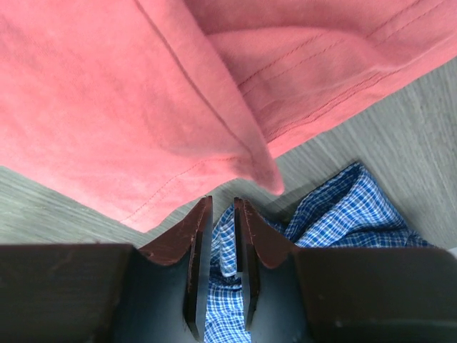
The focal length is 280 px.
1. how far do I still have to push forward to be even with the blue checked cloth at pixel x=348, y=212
21 millimeters
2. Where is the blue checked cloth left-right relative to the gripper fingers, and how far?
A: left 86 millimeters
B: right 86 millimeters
B
